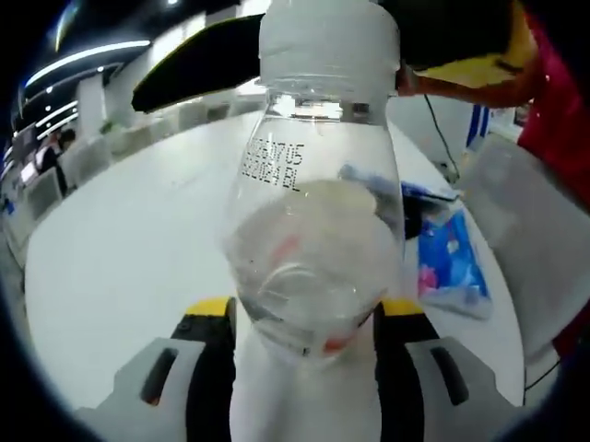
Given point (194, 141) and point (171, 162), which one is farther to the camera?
point (194, 141)

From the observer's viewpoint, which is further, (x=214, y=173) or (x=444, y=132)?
(x=444, y=132)

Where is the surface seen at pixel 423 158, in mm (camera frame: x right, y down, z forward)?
(425, -202, 572)

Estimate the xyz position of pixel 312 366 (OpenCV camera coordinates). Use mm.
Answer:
(7, 109, 112)

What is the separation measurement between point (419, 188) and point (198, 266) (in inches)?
13.15

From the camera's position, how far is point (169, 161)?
46.7cm

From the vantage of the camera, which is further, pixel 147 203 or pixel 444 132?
pixel 444 132

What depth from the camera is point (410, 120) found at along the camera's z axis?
1.883 m

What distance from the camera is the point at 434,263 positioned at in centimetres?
17.5

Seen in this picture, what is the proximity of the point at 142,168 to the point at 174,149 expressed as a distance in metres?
0.165

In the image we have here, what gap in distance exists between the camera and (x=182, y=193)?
0.306m

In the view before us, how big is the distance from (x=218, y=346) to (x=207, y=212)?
23.5 centimetres

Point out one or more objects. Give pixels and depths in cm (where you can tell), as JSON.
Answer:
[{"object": "table", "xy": [120, 249]}, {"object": "bottle", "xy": [313, 249]}, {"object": "blue packet", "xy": [449, 262], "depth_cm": 16.8}]

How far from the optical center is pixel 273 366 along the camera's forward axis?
110mm

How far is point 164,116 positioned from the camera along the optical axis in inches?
79.94

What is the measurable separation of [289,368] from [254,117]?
1.318 meters

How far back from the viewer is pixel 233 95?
7.723 feet

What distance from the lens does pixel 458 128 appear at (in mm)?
1658
